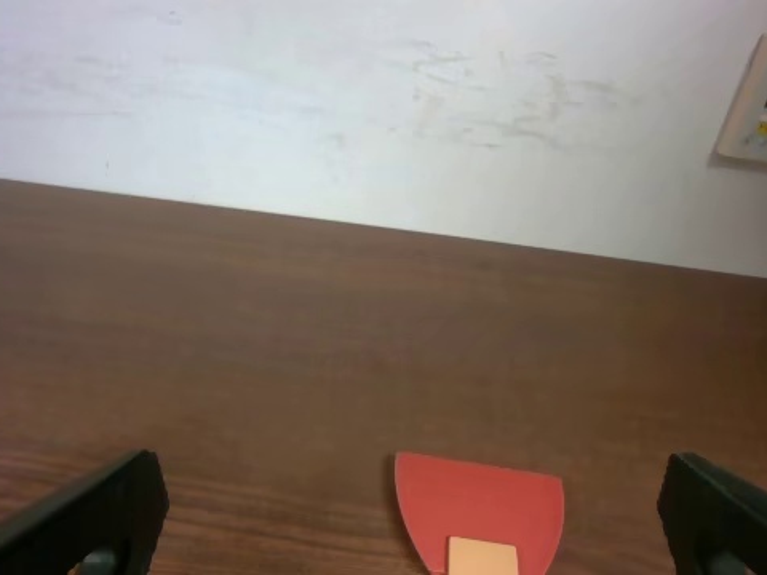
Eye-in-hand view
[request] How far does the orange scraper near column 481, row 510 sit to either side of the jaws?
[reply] 3.9 centimeters right.
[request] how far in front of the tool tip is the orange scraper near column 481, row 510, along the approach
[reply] I'd say 13.2 centimeters.
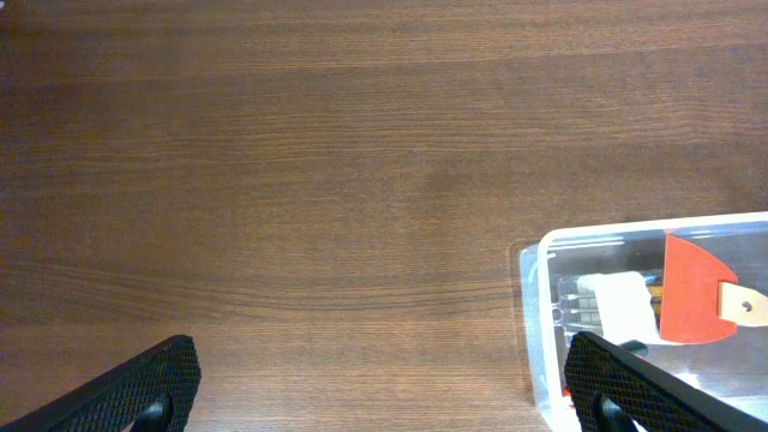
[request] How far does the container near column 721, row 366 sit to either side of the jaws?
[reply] 32.7 centimeters right.
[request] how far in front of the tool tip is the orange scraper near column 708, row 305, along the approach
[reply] I'd say 21.1 centimeters.
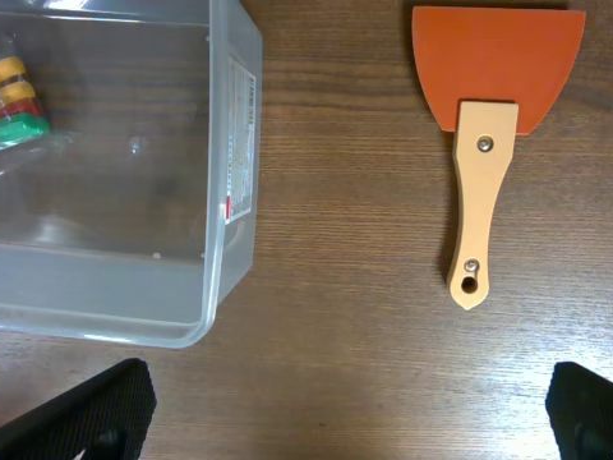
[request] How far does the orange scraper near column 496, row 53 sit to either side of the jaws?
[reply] 8.7 centimeters right.
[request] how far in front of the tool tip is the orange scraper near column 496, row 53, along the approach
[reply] I'd say 19.4 centimeters.
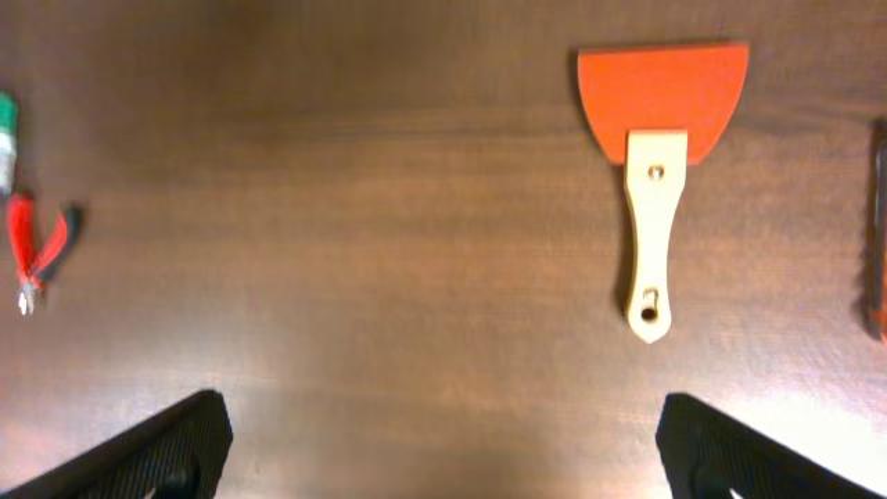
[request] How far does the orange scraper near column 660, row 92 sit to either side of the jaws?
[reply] 13.7 centimeters right.
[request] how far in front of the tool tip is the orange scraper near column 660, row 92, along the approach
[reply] I'd say 22.4 centimeters.
